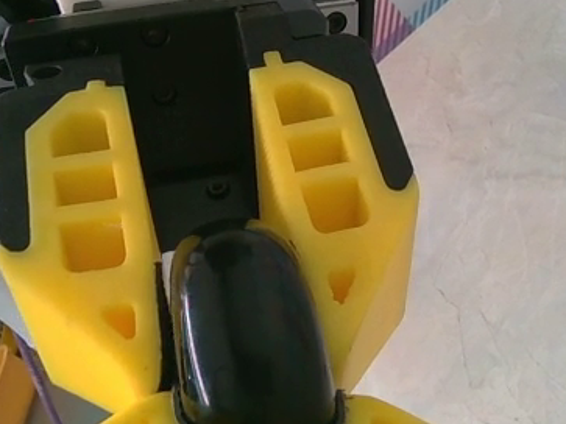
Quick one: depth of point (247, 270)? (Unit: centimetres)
Close to 8.1 centimetres.
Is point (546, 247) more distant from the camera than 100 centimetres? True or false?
False.
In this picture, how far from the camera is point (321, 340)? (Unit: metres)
About 0.080 metres.
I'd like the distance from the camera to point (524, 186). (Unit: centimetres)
About 46.0 centimetres from the camera.
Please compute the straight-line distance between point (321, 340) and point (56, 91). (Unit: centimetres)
Just about 7.5 centimetres.
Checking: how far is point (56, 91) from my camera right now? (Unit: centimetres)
It's roughly 11.9 centimetres from the lens.
